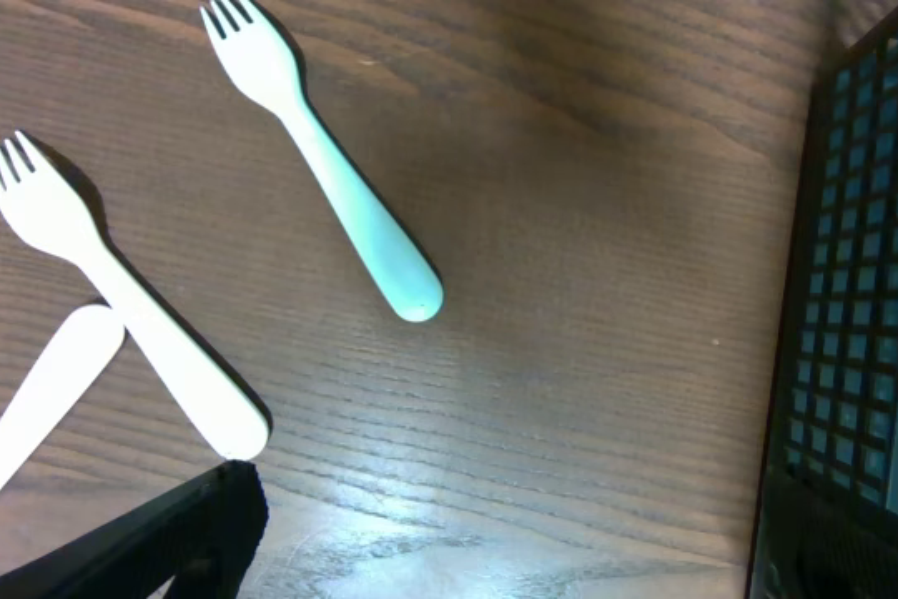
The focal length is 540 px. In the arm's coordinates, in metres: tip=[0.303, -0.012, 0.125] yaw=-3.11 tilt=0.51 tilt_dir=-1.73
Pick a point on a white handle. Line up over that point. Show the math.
White handle: pixel (83, 343)
Where the gripper would land: (471, 391)
Error right in the picture: about -0.155 m
Error up in the picture: about 0.020 m
Picture right, in the arm's axes = (cos(yaw), sin(yaw)) = (cos(-3.11), sin(-3.11)) = (-1.000, -0.032)
Picture up, in the arm's axes = (-sin(yaw), cos(yaw)) = (0.032, -1.000)
Move = error right * picture right + error up * picture up = -0.155 * (-1.000, -0.032) + 0.020 * (0.032, -1.000) = (0.156, -0.015) m
Goal = tip + move = (0.303, -0.012) + (0.156, -0.015) = (0.459, -0.027) m
Distance to move = sqrt(0.156^2 + (-0.015)^2) = 0.157 m
Lined up before moving (within 0.02 m)? 0.157 >= 0.02, so no
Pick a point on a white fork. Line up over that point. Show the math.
White fork: pixel (40, 202)
Where the gripper would land: (471, 391)
Error right in the picture: about -0.170 m
Error up in the picture: about 0.075 m
Picture right, in the arm's axes = (cos(yaw), sin(yaw)) = (cos(-3.11), sin(-3.11)) = (-1.000, -0.032)
Picture up, in the arm's axes = (-sin(yaw), cos(yaw)) = (0.032, -1.000)
Move = error right * picture right + error up * picture up = -0.170 * (-1.000, -0.032) + 0.075 * (0.032, -1.000) = (0.172, -0.070) m
Goal = tip + move = (0.303, -0.012) + (0.172, -0.070) = (0.475, -0.082) m
Distance to move = sqrt(0.172^2 + (-0.070)^2) = 0.186 m
Lined up before moving (within 0.02 m)? 0.186 >= 0.02, so no
